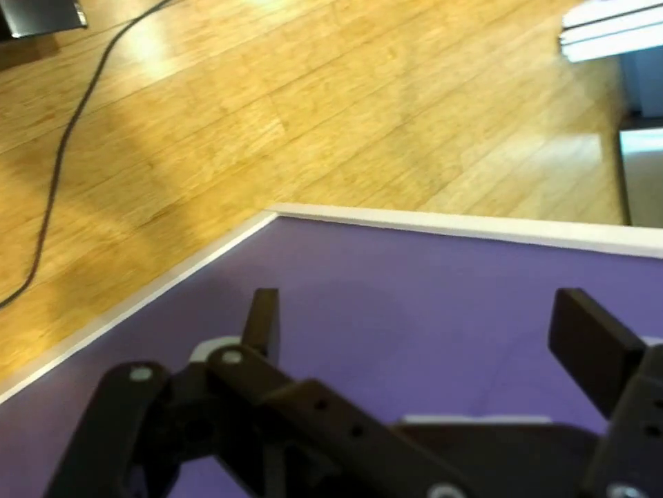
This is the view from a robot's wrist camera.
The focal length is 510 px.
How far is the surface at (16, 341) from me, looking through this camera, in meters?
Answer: 1.03 meters
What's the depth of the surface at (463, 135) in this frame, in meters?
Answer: 1.81 meters
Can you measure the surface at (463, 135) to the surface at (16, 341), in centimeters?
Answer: 148 centimeters
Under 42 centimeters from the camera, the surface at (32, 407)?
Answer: no
